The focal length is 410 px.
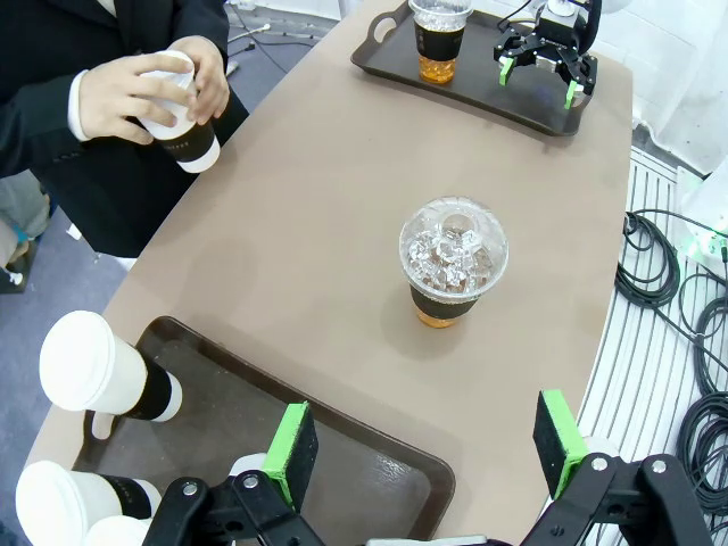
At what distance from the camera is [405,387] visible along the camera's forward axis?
17.10 inches

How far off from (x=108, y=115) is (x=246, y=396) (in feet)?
1.11

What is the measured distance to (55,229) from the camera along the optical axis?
1.63m

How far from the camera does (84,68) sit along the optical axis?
38.0 centimetres

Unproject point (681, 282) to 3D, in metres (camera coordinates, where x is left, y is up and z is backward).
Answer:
(-0.595, -0.007, -0.609)

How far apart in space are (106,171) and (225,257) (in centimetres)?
24.0

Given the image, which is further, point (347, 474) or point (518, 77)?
point (518, 77)

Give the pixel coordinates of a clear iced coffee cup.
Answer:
(453, 262)

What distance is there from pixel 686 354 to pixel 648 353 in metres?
0.09

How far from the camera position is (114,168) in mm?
517

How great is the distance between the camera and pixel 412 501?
382 mm

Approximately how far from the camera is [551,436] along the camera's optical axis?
4.72 inches

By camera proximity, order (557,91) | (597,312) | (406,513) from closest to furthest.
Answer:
1. (406,513)
2. (597,312)
3. (557,91)

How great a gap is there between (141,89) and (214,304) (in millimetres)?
267

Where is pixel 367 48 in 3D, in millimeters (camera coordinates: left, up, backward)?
(-8, 403, -645)

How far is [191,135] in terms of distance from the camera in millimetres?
402

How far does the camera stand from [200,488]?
0.10m

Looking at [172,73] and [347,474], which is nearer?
[172,73]

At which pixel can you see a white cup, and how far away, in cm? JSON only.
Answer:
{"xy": [176, 108], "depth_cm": 36.4}
